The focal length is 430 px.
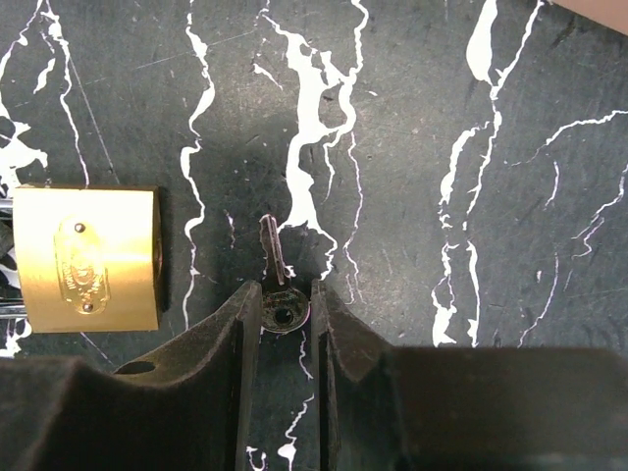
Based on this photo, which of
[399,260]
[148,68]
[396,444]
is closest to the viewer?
[396,444]

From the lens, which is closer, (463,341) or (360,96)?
(360,96)

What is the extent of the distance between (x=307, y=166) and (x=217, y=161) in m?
0.030

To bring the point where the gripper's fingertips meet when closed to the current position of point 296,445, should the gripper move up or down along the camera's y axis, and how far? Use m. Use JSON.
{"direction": "down", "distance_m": 0.065}

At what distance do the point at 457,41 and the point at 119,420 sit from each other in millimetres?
144

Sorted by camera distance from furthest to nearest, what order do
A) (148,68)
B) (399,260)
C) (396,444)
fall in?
(399,260)
(148,68)
(396,444)

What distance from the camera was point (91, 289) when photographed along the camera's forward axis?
0.130 meters

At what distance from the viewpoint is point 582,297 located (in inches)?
6.51

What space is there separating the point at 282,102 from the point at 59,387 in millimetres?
120

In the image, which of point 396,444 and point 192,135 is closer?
point 396,444

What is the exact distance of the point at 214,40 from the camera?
13.5cm

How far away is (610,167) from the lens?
0.155 meters

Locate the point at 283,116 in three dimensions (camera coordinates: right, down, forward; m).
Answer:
(-0.010, -0.040, 0.141)

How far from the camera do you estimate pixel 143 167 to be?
0.141 m

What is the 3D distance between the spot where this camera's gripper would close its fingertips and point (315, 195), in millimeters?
35

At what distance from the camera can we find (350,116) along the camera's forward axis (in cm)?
14.3

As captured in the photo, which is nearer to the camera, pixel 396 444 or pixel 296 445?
pixel 396 444

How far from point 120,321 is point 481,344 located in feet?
0.435

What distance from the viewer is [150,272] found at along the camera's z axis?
131 mm

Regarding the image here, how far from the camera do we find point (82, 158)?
139 mm

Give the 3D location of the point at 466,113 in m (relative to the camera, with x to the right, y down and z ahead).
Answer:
(0.052, -0.042, 0.146)

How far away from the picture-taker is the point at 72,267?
0.415ft

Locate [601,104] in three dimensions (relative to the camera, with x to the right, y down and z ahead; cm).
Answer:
(10.0, -4.6, 15.0)

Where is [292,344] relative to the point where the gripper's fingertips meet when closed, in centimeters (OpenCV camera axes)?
(0.2, 2.2, 1.1)

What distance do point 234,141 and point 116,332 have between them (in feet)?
0.266

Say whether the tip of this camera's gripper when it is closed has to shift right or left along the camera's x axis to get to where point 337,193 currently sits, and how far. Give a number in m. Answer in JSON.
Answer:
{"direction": "right", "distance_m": 0.018}
